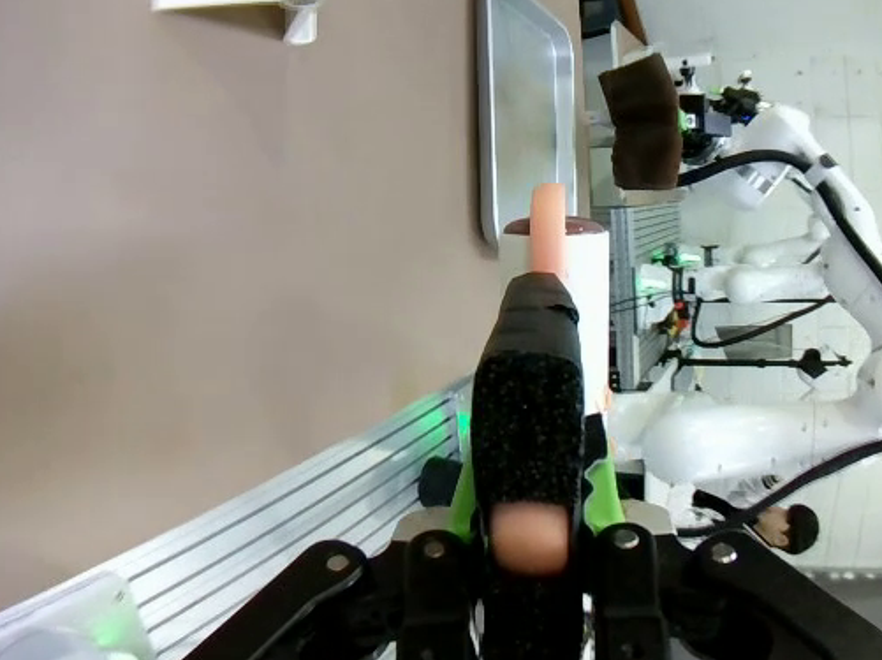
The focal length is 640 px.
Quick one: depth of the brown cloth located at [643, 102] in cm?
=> ~70.5 centimetres
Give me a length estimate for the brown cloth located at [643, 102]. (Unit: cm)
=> ~14.9 centimetres
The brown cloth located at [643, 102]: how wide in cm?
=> ~7.5 centimetres
